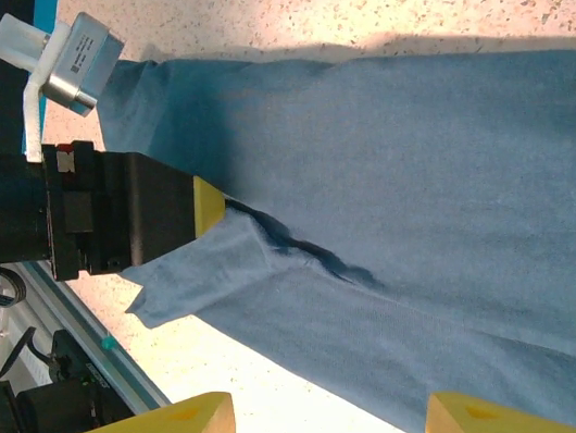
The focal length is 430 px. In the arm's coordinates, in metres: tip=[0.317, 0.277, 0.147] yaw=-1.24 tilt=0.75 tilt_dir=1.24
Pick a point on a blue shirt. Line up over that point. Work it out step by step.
Blue shirt: pixel (463, 206)
Where the gripper would land: (497, 318)
Gap right in the picture ≈ -0.015 m
Gap up in the picture ≈ 0.054 m
Picture right, in the arm's axes = (cos(yaw), sin(yaw)) = (cos(-1.24), sin(-1.24)) = (0.325, -0.946)
Picture up, in the arm's axes = (-sin(yaw), cos(yaw)) = (0.946, 0.325)
Move = gap right × picture right + gap up × picture up = -0.015 × (0.325, -0.946) + 0.054 × (0.946, 0.325) = (0.046, 0.032) m
Goal = tip + move = (0.317, 0.277) + (0.046, 0.032) = (0.363, 0.309) m
Distance to move = √(0.046² + 0.032²) = 0.056 m
Lined up to begin with (within 0.02 m)? 0.056 ≥ 0.02, so no
